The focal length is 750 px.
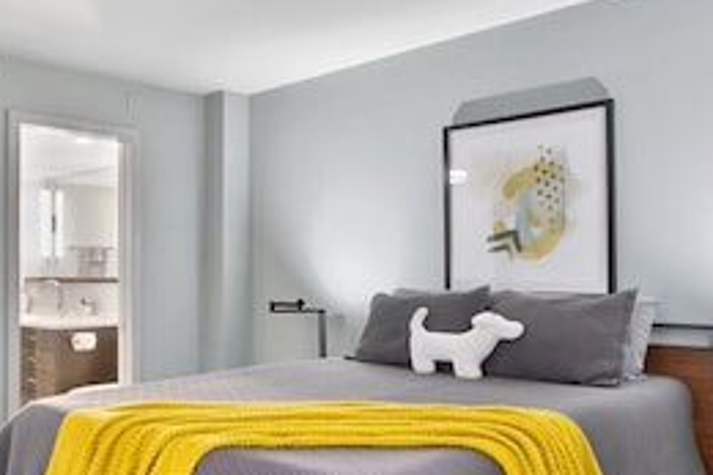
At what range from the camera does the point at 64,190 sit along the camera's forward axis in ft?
21.5

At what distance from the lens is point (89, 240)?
6.52 m

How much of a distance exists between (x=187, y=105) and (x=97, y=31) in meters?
1.32

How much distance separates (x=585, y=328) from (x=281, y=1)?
6.20 feet

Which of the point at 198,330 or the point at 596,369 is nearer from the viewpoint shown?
the point at 596,369

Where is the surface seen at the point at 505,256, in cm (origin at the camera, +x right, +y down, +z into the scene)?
(71, 10, 361)

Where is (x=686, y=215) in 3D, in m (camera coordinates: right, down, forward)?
(1.34, -0.08, 3.13)

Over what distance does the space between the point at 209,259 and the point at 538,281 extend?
231cm

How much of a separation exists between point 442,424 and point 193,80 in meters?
3.33

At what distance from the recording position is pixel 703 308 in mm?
3068

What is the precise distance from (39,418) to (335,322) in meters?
2.37

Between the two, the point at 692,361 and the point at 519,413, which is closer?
the point at 519,413

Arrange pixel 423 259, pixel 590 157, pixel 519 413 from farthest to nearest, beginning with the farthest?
pixel 423 259 → pixel 590 157 → pixel 519 413

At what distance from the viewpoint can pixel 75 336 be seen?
5.05 meters

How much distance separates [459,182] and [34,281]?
4155 mm

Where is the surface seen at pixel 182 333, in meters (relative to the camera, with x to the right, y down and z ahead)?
(-1.15, 0.64, 4.81)

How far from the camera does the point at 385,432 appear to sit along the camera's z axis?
5.99ft

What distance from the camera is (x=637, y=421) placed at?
8.04 feet

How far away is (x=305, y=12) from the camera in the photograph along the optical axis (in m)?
3.49

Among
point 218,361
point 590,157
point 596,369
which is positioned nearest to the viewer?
point 596,369

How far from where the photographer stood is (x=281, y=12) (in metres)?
3.47

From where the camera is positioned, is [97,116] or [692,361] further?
[97,116]

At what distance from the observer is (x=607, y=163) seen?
130 inches
